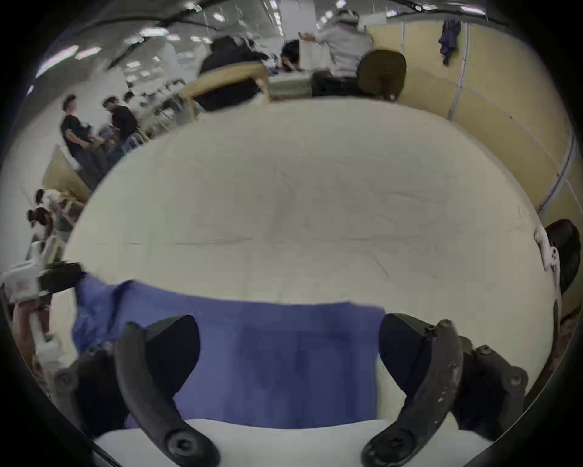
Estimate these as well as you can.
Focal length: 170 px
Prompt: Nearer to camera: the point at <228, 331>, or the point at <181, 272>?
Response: the point at <228, 331>

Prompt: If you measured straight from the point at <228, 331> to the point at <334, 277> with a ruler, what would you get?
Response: 12.6 cm

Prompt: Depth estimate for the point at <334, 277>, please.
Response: 17.6 cm

